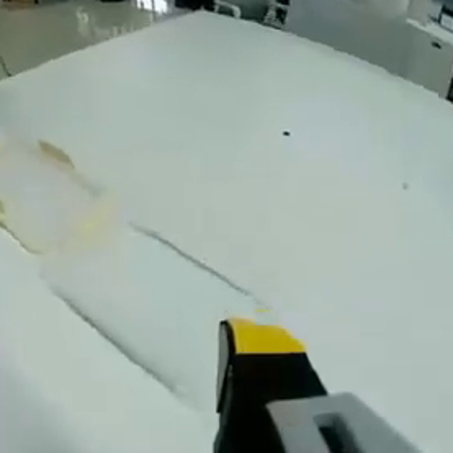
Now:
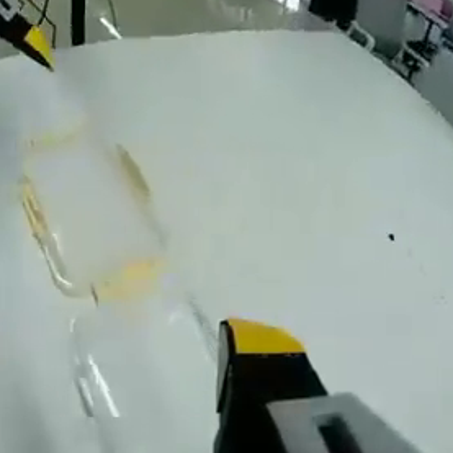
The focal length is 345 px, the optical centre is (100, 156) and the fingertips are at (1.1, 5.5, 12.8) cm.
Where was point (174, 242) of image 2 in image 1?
[108, 191]
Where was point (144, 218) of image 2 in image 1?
[77, 182]
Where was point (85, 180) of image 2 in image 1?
[21, 174]
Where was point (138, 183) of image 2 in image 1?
[61, 159]
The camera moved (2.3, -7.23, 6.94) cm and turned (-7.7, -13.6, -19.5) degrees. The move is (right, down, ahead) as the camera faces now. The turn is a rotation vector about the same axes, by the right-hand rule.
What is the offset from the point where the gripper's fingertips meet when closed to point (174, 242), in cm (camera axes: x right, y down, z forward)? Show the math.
In image 1: (108, 191)
Lens distortion: small
With the camera's turn undone = (108, 191) rotated by (7.7, 13.6, 19.5) degrees = (185, 160)
Parallax in y = 160 - 242 = -82 px
Pixels from centre = 160 - 156 = 4 px
Depth = (focal length * move down - pixels from centre * move ahead) / parallax = (345 * (-7.23) - 4 * 6.94) / (-82) = (-2494.35 - 27.76) / (-82) = -2522.11 / (-82) = 30.8 cm
Right of the camera: about 6.8 cm
Down from the camera: about 8.0 cm
Offset = (right, down, depth) - fingertips = (6.8, 8.0, 30.8) - (1.1, 5.5, 12.8) = (5.7, 2.5, 18.0) cm
Between the fingers? no
